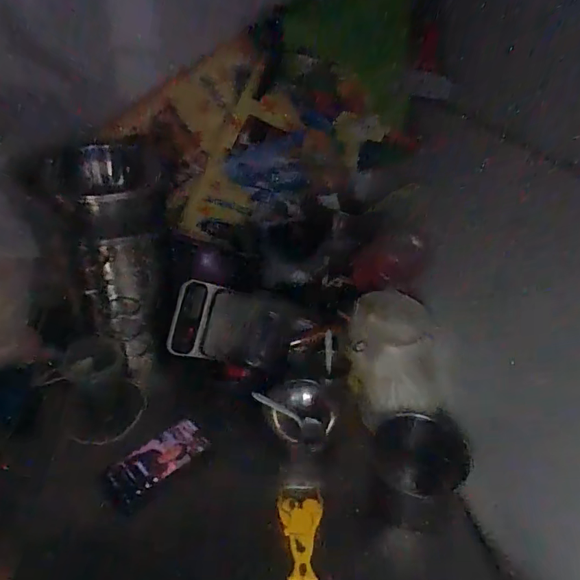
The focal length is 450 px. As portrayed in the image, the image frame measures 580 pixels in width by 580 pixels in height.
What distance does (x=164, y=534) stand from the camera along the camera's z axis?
0.604 m

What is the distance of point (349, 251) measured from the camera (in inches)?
29.37

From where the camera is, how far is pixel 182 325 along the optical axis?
0.762 metres

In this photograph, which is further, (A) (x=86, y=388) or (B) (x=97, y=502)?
(A) (x=86, y=388)

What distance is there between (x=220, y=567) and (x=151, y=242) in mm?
474

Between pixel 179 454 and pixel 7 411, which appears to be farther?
pixel 7 411

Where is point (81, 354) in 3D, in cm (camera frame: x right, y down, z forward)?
(-35.8, 11.0, 77.0)

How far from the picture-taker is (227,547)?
600mm

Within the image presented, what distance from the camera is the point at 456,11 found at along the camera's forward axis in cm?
29.6

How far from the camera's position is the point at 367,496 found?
0.654m

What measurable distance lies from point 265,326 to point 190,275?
6.08 inches

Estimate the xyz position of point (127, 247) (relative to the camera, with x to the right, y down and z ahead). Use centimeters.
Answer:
(-25.6, -6.8, 70.8)

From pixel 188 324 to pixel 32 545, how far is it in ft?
1.191

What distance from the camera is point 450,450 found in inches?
25.62

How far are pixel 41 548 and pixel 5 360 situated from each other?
32.8 centimetres

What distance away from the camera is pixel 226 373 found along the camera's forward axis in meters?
0.780

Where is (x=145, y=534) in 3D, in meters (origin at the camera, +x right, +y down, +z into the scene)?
(-0.193, 0.327, 0.600)

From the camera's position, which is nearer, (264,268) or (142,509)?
(142,509)

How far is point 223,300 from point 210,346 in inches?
3.23

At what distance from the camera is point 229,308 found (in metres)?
0.770

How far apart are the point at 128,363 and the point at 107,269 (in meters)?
0.181
